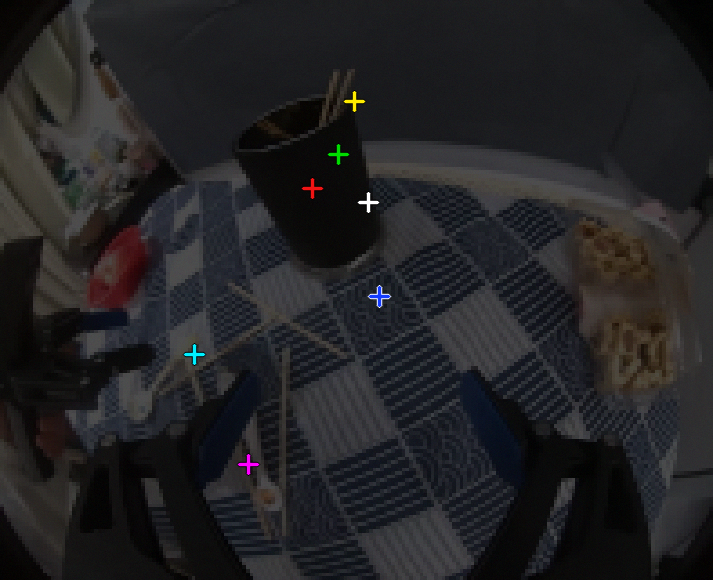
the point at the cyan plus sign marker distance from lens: 287 mm.
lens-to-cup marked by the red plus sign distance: 198 mm.
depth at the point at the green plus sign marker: 187 mm.
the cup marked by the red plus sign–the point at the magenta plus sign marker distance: 256 mm.
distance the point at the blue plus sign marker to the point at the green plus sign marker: 141 mm.
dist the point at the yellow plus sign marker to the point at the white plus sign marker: 220 mm.
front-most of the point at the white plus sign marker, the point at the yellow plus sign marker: The point at the white plus sign marker.
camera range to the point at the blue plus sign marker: 272 mm.
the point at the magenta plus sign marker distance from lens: 215 mm.
